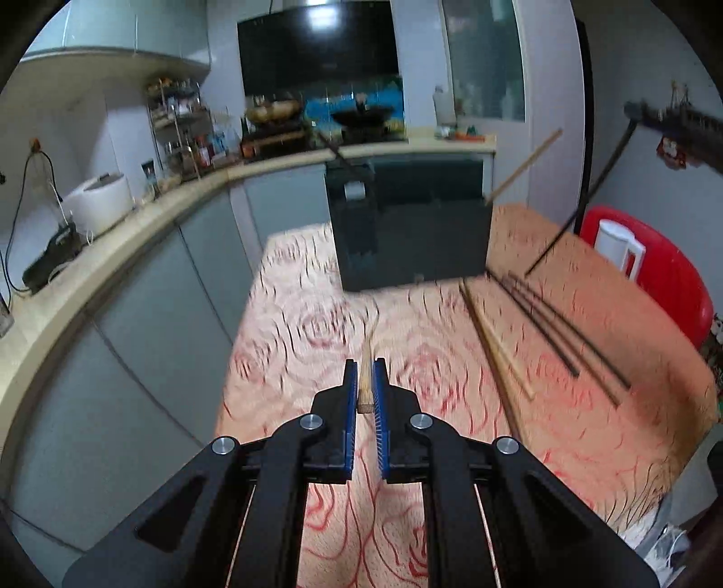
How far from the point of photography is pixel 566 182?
2.730 feet

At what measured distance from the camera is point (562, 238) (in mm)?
460

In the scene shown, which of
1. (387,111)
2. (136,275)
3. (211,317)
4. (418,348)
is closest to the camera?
(418,348)

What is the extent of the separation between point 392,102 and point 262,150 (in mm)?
790

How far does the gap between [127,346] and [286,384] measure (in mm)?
462

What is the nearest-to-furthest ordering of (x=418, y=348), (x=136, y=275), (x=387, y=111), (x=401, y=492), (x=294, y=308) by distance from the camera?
(x=401, y=492) → (x=418, y=348) → (x=294, y=308) → (x=136, y=275) → (x=387, y=111)

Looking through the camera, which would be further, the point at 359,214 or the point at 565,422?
the point at 359,214

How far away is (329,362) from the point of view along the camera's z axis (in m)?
0.285

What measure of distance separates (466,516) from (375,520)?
0.528ft

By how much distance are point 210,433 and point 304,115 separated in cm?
160.9

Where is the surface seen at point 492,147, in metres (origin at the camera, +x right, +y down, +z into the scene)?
(0.583, -0.677, 0.999)

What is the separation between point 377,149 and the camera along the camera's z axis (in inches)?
39.99

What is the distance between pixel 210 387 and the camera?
767 millimetres

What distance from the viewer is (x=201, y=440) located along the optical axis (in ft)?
2.100

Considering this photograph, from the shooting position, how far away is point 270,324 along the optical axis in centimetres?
34.3

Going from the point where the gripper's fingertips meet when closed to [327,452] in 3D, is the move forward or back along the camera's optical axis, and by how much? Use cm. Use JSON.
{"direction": "back", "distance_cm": 6.4}

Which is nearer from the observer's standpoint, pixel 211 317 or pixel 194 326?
pixel 194 326

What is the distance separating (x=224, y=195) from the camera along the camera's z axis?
3.334 feet

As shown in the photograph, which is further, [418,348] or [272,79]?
[272,79]

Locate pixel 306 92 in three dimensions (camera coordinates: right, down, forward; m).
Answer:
(-0.310, -1.180, 1.244)

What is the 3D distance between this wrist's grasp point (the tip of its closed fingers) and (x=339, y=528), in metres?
0.131

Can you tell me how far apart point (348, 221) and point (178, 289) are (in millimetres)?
625

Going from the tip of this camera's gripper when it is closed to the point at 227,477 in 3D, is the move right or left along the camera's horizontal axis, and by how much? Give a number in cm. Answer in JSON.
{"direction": "left", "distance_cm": 3.2}

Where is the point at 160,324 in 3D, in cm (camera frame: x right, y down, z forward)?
(-50.9, 6.0, 57.2)

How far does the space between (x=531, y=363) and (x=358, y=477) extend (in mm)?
202

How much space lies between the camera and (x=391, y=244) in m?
0.339

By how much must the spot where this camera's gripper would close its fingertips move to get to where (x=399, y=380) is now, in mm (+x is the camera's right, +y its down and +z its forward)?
(37, 42, 127)
